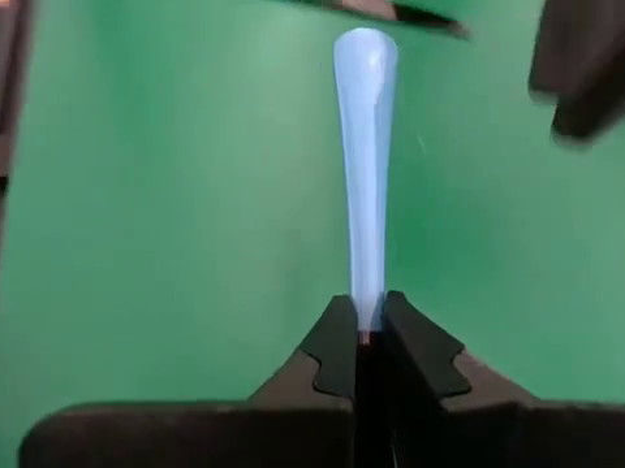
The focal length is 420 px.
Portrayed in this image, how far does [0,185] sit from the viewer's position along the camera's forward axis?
20.5 cm

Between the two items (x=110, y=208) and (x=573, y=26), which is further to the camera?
(x=110, y=208)

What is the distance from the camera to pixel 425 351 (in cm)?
7.2

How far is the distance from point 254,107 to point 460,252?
0.141m

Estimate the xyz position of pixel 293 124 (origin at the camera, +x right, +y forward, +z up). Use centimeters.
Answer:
(-1.1, 24.1, 6.3)

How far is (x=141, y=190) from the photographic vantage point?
0.214m

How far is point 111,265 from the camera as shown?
0.198 metres

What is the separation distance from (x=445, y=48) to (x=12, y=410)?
30.9 cm

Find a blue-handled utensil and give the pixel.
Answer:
(363, 169)

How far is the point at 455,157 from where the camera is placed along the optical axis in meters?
0.248

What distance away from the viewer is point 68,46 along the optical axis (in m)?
0.241

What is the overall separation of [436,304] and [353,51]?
0.136 metres

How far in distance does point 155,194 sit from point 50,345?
3.23 inches

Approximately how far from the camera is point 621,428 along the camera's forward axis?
0.034 metres

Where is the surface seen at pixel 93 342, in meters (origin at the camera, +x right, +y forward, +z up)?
(-0.095, 0.184, -0.047)

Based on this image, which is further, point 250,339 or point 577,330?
point 577,330

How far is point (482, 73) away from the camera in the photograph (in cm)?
27.7

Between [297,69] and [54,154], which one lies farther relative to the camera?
[297,69]
